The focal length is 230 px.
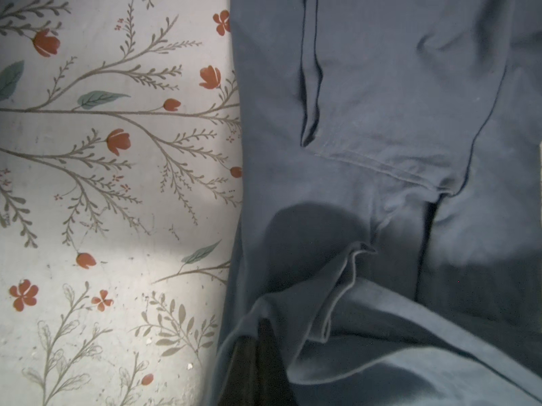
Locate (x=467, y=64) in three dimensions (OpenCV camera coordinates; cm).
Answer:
(14.1, -9.4, 17.5)

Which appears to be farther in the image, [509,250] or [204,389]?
[509,250]

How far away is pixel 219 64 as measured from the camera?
15.9 cm

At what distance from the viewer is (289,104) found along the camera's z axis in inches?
5.86

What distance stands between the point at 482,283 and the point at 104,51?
298 millimetres

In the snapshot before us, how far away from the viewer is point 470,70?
17.4 centimetres

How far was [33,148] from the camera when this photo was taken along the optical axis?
0.134 meters

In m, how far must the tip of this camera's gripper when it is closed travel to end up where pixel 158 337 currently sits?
0.089

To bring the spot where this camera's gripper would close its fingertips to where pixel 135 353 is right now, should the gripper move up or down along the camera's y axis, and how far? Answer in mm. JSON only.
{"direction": "down", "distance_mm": 40}

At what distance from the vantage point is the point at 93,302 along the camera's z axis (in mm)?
137

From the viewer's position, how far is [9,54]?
13.3cm

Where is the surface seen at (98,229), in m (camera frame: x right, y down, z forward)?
(-0.112, 0.016, 0.140)

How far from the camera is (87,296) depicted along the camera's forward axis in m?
0.137

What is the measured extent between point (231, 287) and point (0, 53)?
0.668 ft

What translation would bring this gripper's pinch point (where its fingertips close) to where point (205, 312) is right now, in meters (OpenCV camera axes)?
(-0.037, 0.018, 0.057)

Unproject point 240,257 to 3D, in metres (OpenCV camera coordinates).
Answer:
(-0.021, 0.035, 0.154)

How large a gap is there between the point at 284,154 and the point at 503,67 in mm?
168

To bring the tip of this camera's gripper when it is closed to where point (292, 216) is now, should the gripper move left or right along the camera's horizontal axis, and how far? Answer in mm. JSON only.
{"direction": "right", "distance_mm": 21}

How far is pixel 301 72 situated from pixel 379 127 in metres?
0.063

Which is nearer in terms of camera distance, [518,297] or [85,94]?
[85,94]

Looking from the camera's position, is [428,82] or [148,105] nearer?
[148,105]

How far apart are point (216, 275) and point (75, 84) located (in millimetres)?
150

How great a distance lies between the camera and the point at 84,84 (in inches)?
5.57

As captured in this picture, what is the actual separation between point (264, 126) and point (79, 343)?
174 millimetres

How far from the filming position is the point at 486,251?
0.170m
